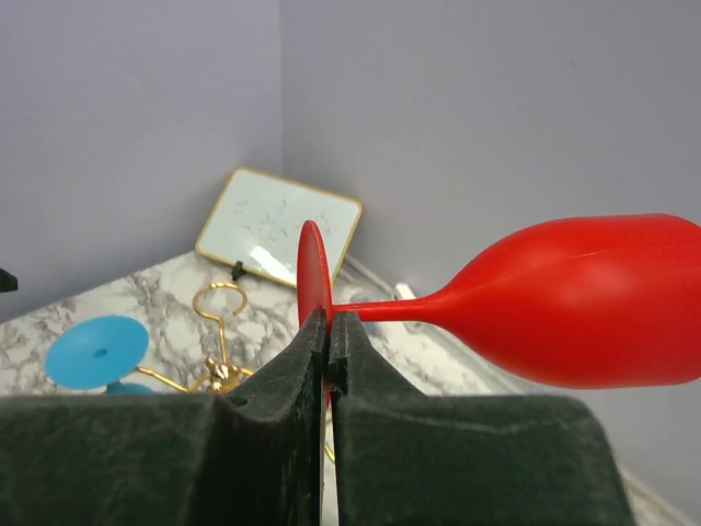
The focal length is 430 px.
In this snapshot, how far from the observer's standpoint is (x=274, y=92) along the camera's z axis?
906 millimetres

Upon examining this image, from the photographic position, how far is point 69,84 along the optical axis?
2.110ft

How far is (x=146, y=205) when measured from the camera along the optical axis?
0.836 metres

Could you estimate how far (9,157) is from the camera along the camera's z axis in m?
0.639

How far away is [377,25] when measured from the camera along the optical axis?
0.679 m

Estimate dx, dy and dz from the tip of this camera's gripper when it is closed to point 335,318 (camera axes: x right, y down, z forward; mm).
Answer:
(2, -1, -13)

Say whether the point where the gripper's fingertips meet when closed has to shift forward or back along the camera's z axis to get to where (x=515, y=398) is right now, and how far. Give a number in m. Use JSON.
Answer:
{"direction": "back", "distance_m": 0.115}

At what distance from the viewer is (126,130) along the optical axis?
0.736 m

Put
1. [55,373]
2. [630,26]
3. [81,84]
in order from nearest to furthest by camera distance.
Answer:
[55,373], [630,26], [81,84]

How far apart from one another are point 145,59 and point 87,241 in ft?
1.122

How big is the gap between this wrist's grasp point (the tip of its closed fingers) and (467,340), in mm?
65

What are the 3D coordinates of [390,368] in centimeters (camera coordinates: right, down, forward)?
(0.8, 2.2, 9.4)

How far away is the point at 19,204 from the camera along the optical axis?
2.231 ft

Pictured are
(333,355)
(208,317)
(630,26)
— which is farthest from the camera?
(208,317)

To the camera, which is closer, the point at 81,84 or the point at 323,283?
the point at 323,283

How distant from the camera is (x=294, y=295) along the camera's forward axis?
853mm

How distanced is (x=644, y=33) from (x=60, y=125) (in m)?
0.790

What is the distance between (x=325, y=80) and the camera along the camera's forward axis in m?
0.811

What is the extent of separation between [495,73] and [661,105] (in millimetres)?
200

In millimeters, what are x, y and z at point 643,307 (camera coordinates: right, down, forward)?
(109, 16, 160)

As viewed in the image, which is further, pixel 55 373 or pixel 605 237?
pixel 55 373

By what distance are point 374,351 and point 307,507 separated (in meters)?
0.040

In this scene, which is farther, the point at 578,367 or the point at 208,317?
the point at 208,317

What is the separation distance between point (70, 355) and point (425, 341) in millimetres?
589

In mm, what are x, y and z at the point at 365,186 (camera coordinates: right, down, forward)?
(25, -154, 850)

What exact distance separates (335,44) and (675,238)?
28.19 inches

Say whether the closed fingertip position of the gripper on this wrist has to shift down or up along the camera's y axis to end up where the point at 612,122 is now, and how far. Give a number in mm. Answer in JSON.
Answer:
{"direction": "up", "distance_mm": 184}
